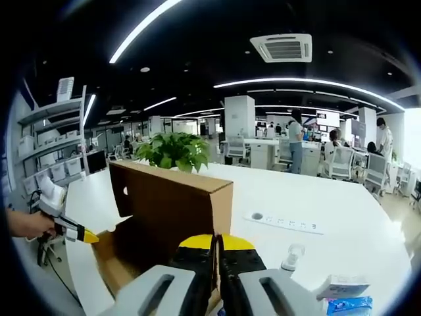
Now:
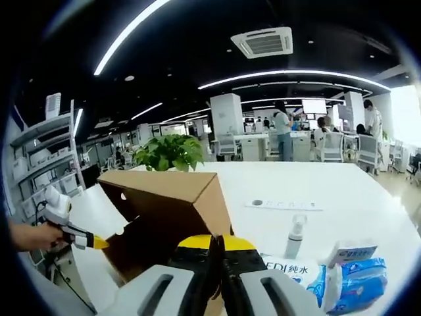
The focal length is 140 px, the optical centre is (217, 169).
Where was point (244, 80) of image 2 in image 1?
[260, 84]
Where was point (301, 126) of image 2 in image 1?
[313, 136]
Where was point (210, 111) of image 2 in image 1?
[223, 111]
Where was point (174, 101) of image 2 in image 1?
[189, 97]
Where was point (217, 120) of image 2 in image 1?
[229, 120]
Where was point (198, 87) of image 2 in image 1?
[214, 86]
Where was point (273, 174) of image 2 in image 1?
[278, 185]
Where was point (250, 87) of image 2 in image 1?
[266, 91]
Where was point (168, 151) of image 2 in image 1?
[173, 149]
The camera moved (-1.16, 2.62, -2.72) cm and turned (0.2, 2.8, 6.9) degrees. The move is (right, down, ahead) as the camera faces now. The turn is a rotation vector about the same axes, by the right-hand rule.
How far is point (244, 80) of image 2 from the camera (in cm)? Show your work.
In image 1: (260, 84)
Lens distortion: too large to triangulate
Depth ≈ 403.1 cm
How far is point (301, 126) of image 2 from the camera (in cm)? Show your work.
In image 1: (313, 136)
Lens distortion: too large to triangulate
Depth ≈ 440.3 cm
